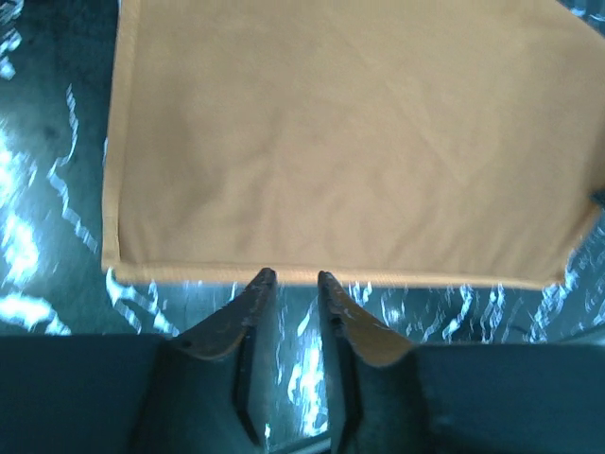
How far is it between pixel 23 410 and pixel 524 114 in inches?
14.55

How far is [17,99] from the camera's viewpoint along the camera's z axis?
0.531ft

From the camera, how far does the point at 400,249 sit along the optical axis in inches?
11.85

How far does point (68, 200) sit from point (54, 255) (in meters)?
0.031

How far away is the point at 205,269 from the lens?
23.1cm

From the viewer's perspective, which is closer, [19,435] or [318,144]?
[19,435]

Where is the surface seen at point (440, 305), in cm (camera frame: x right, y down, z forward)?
(13.1, 7.2, 35.3)

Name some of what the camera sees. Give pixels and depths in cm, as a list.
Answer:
- napkin (340, 142): 24.2 cm

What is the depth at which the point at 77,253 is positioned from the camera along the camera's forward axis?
195 millimetres

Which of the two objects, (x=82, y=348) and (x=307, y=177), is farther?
(x=307, y=177)

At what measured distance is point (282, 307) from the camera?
0.882 ft

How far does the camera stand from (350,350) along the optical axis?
70 millimetres

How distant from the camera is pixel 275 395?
297mm

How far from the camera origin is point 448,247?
328mm

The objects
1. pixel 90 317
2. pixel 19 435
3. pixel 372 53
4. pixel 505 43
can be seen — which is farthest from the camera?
pixel 505 43

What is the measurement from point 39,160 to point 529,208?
0.398 m

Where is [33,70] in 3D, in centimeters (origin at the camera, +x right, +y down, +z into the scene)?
(-11.9, -7.1, 16.1)

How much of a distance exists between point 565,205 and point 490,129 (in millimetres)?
167
